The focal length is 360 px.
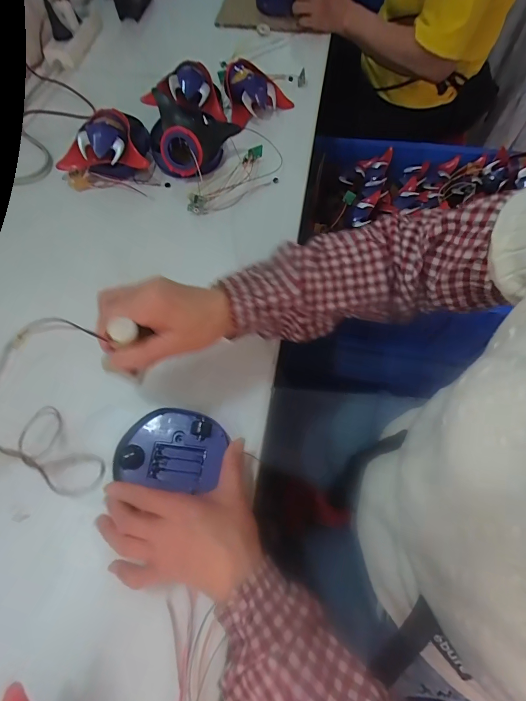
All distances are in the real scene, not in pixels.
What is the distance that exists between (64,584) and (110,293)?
286mm

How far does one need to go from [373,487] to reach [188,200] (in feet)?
1.474

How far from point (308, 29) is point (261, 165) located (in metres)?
0.406

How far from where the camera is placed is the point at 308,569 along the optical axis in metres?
0.504

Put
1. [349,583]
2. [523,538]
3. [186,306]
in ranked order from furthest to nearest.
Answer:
1. [349,583]
2. [186,306]
3. [523,538]

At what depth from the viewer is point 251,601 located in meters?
0.267

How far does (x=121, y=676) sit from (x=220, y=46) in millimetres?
1019

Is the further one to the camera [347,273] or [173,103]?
[173,103]

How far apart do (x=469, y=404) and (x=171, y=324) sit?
0.807ft

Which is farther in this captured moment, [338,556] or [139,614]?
[338,556]

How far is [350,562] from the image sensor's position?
0.522 m

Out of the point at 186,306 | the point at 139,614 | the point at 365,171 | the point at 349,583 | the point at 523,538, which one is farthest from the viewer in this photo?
the point at 365,171

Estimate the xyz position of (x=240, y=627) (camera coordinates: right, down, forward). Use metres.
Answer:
(-0.017, 0.204, 0.264)

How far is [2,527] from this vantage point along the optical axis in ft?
1.174

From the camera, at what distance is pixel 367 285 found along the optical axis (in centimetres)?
35.3

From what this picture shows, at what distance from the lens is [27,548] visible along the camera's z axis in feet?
1.161

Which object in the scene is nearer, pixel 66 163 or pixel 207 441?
pixel 207 441

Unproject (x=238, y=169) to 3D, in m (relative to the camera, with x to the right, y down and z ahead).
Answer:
(-0.038, -0.280, 0.554)

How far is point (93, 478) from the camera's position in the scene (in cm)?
37.8

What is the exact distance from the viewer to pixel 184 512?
30.3cm

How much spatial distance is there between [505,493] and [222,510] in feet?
0.692

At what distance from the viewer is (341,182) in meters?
0.776

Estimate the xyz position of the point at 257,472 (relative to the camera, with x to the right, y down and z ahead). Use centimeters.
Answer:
(-0.6, 12.5, 36.6)
